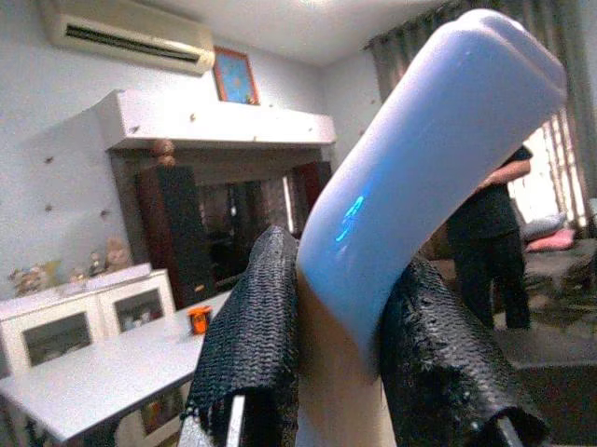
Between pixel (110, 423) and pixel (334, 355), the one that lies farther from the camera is pixel (110, 423).
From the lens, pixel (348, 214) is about 3 inches away.
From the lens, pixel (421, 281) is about 3 inches away.
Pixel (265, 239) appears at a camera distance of 4 inches.
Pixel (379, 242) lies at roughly 3 inches from the camera.
